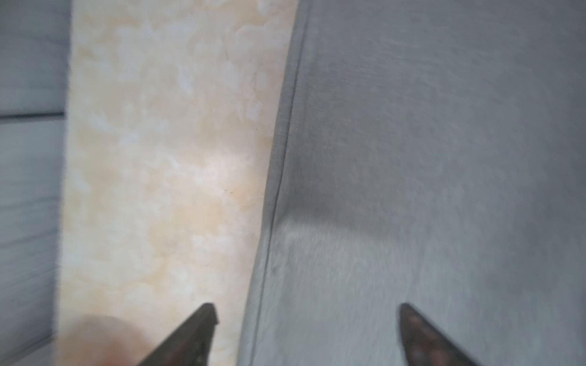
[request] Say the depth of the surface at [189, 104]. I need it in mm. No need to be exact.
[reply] Its depth is about 184 mm.
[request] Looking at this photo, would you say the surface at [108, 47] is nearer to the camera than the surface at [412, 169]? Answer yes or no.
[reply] no
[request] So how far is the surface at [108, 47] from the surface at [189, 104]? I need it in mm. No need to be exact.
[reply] I get 84 mm.
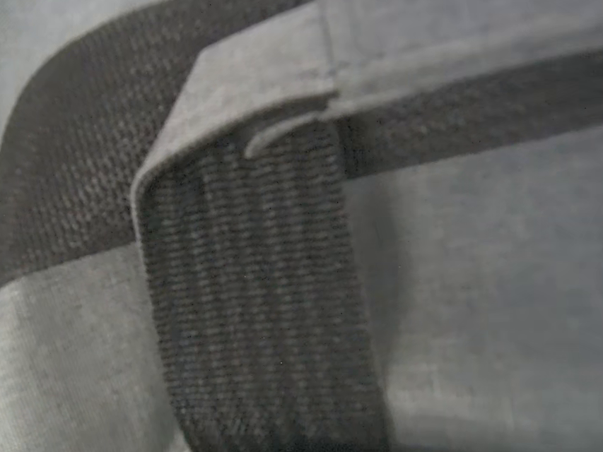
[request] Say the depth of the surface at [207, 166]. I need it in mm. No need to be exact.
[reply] Its depth is about 72 mm.
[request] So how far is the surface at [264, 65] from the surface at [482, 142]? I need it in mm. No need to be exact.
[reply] I get 30 mm.
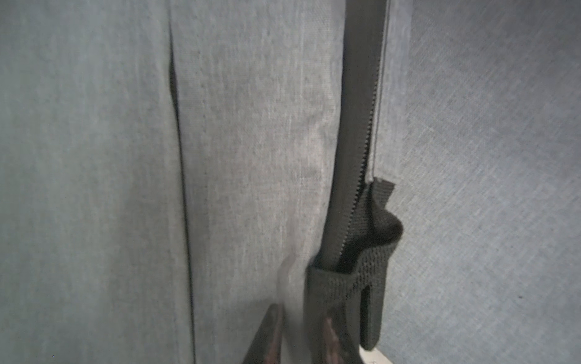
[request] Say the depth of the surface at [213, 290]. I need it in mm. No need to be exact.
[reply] Its depth is about 103 mm.
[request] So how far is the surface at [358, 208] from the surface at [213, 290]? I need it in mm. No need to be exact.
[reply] I get 81 mm.
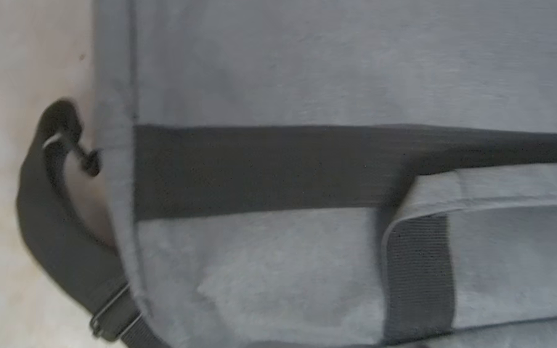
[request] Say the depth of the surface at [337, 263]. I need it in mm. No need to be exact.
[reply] Its depth is about 169 mm.
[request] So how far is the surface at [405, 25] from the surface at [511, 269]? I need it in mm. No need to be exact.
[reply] I get 109 mm.
